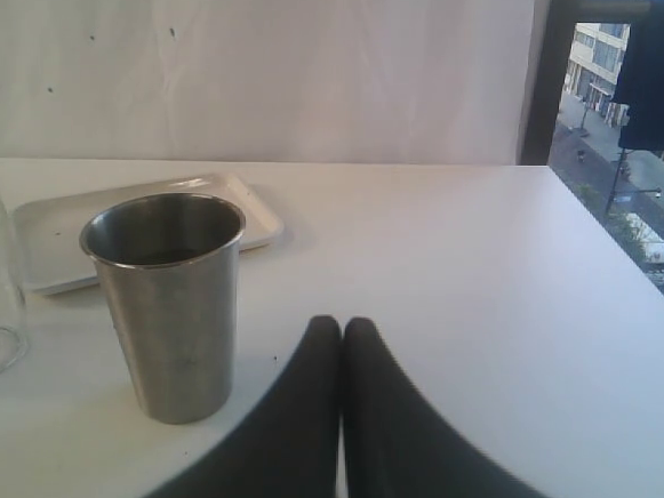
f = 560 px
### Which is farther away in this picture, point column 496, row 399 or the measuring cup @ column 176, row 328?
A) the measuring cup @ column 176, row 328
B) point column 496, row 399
B

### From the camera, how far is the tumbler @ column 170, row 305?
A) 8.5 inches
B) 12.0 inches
B

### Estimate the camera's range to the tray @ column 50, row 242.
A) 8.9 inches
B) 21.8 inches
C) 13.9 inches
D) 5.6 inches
B

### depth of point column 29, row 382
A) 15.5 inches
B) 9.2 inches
A

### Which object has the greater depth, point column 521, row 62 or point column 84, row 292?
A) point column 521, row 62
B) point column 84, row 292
A

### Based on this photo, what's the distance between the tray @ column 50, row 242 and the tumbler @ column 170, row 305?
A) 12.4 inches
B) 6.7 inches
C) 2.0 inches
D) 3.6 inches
A

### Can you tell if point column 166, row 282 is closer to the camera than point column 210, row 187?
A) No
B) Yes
B

